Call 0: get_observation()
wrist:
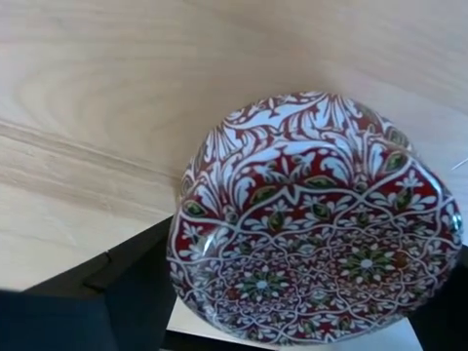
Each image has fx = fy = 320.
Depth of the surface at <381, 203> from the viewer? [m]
0.060

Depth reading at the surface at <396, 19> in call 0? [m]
0.068

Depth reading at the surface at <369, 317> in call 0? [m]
0.076

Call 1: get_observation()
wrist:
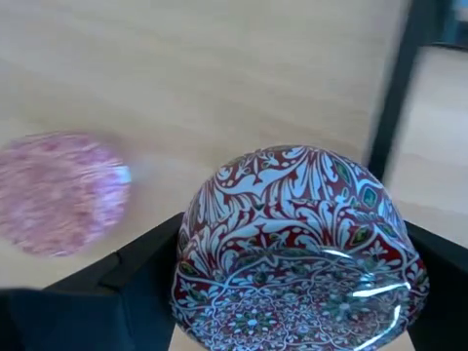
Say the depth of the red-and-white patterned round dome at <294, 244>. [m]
0.067

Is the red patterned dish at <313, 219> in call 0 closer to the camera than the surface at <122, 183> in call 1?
yep

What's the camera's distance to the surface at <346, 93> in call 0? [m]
0.078

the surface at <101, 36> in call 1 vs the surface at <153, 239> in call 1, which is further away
surface at <101, 36> in call 1

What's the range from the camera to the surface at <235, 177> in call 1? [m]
0.080

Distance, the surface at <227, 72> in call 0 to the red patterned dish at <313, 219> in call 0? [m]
0.041

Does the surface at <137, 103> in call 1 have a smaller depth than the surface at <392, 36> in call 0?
nope

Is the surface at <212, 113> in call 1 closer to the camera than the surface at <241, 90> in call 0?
nope

